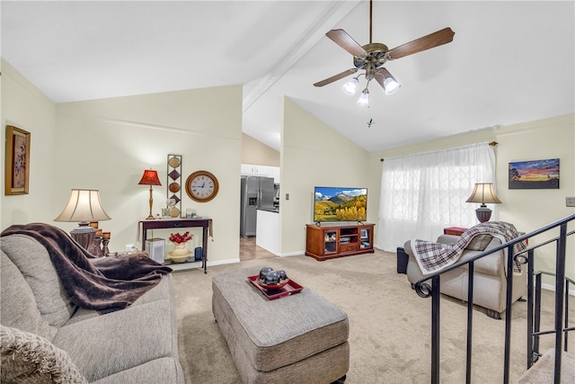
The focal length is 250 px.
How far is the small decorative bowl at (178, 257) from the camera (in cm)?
351.8
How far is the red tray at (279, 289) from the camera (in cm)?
178.0
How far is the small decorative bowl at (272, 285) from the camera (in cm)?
176.7
